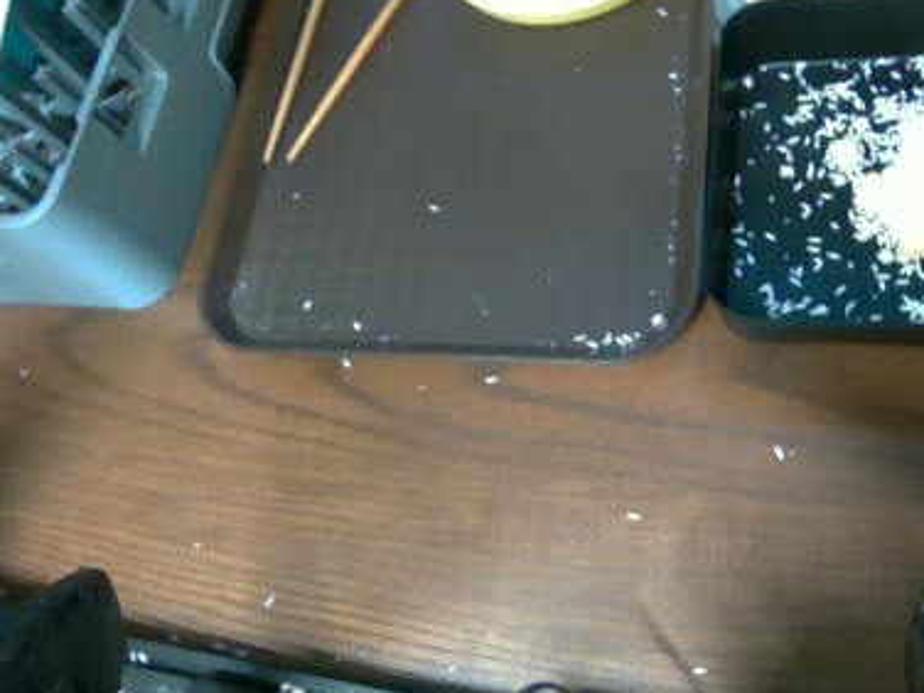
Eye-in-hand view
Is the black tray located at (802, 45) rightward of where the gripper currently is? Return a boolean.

true

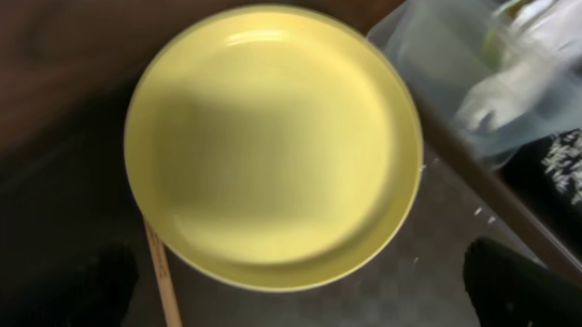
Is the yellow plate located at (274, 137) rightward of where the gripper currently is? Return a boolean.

false

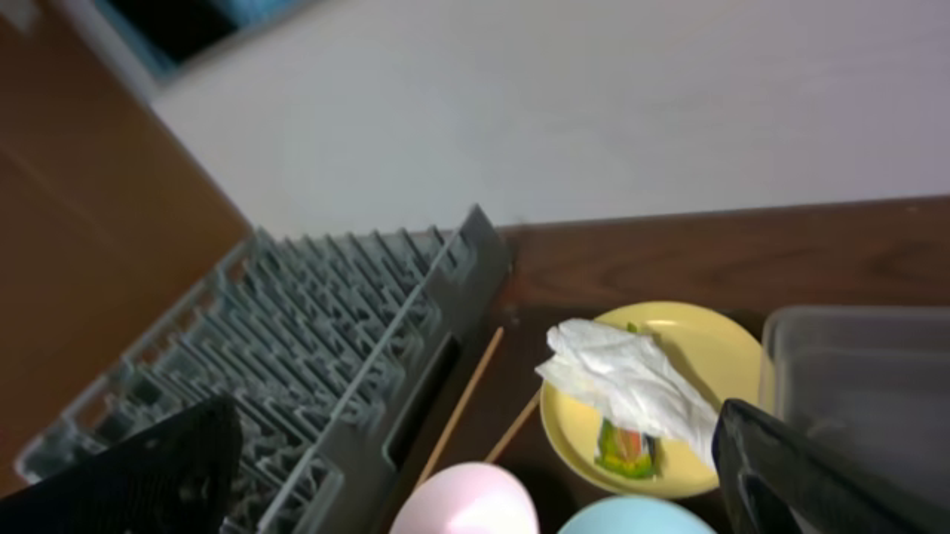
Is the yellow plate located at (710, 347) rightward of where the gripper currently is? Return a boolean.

true

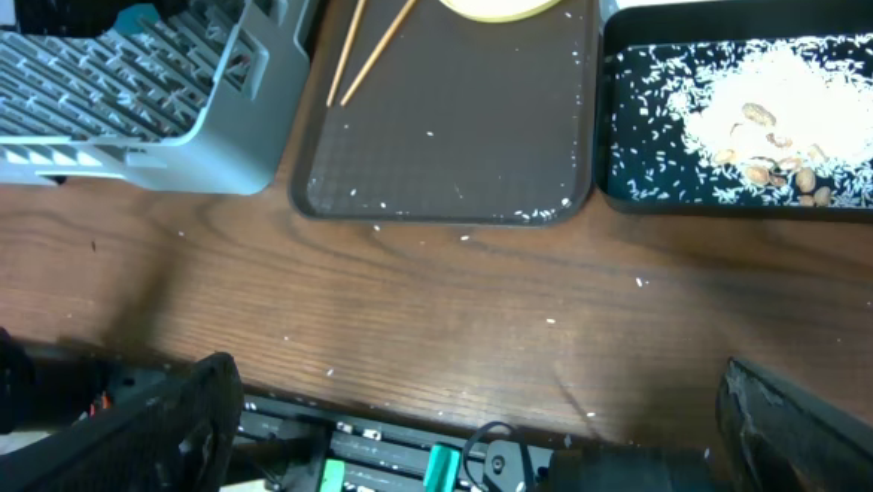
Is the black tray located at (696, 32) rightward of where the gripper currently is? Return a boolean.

true

